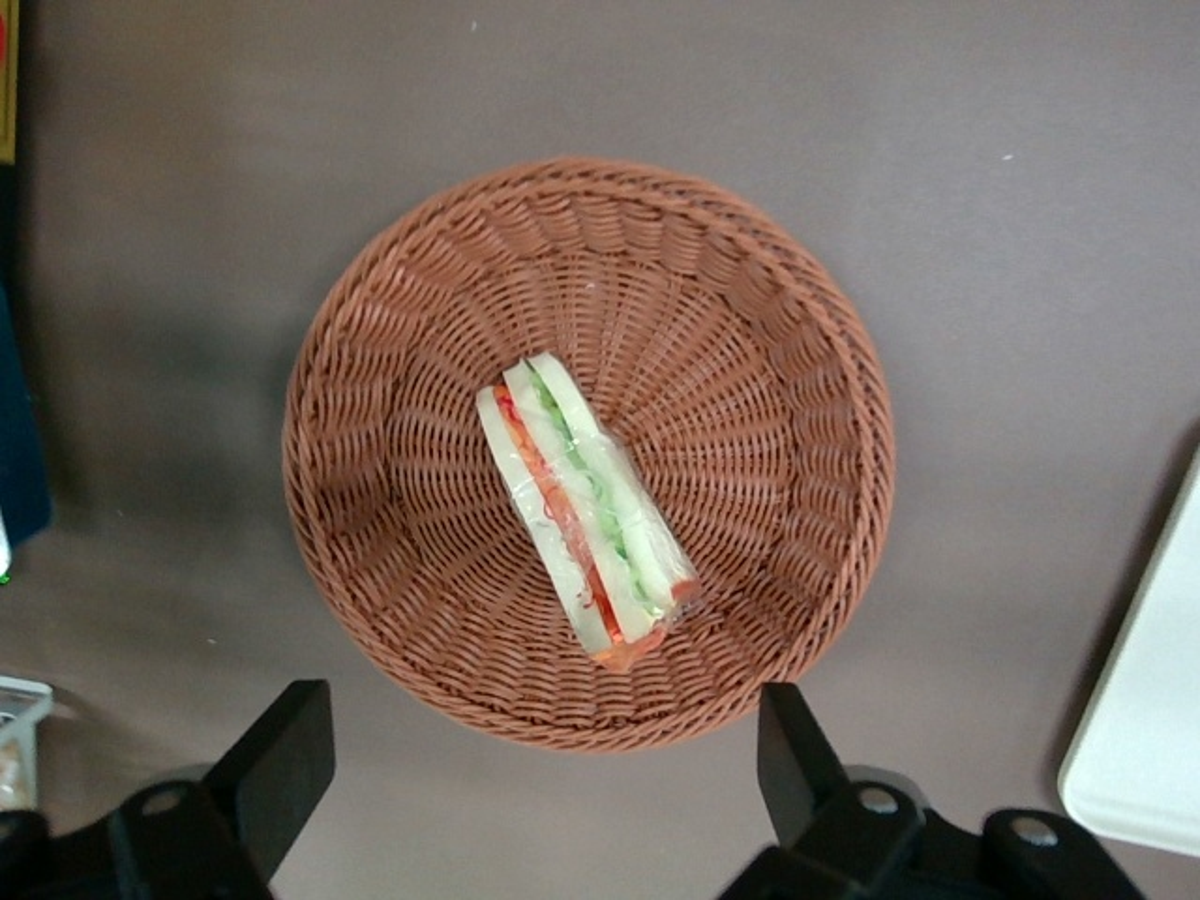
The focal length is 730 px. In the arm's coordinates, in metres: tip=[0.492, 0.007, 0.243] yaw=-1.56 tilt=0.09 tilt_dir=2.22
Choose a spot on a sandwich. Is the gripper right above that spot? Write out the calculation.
Sandwich: pixel (584, 509)
Where the gripper would land: (599, 505)
Gap right in the image ≈ -0.007 m
Gap up in the image ≈ -0.001 m
Image right, in the arm's axes = (cos(yaw), sin(yaw)) = (cos(-1.56), sin(-1.56)) = (0.011, -1.000)
Image up, in the arm's axes = (-sin(yaw), cos(yaw)) = (1.000, 0.011)
Move = gap right · image right + gap up · image up = -0.007 · (0.011, -1.000) + (-0.001) · (1.000, 0.011) = (-0.001, 0.007) m
New position = tip + move = (0.492, 0.007) + (-0.001, 0.007) = (0.491, 0.014) m
Distance to move = √((-0.001)² + 0.007²) = 0.007 m
Lined up (within 0.02 m)? 0.007 < 0.02, so yes
